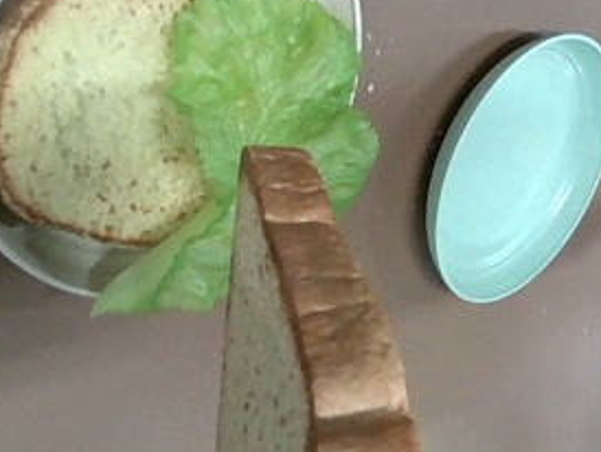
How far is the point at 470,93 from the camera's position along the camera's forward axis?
553mm

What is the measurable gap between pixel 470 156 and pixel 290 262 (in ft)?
1.412

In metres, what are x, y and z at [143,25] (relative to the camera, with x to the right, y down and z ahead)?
(-0.062, -0.080, 0.359)

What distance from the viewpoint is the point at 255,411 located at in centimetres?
17.4

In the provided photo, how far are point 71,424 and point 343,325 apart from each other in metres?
0.335

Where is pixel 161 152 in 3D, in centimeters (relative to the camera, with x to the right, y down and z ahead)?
(-5.9, -3.1, 38.5)

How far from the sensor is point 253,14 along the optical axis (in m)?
0.376

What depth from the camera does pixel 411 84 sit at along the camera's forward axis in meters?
0.513

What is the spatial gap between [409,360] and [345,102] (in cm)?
27.5

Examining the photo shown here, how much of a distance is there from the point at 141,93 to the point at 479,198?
300mm

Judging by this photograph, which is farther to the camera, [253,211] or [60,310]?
[60,310]

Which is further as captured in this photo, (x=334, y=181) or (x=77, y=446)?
(x=77, y=446)

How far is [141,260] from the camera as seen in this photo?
39.1 centimetres

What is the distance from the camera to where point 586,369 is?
0.897m

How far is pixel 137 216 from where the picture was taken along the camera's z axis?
38.6cm

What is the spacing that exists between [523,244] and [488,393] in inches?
6.69

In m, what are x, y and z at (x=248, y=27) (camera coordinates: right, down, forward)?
(-0.021, -0.084, 0.375)

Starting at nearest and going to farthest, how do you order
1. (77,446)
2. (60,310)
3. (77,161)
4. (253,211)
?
(253,211) → (77,161) → (60,310) → (77,446)

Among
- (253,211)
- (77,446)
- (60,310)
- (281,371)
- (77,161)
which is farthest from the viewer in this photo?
(77,446)

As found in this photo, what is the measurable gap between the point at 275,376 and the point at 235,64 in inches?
9.43

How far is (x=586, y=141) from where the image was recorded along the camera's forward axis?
64.3 centimetres

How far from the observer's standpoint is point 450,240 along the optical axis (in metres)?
0.589

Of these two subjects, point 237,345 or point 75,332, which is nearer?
point 237,345
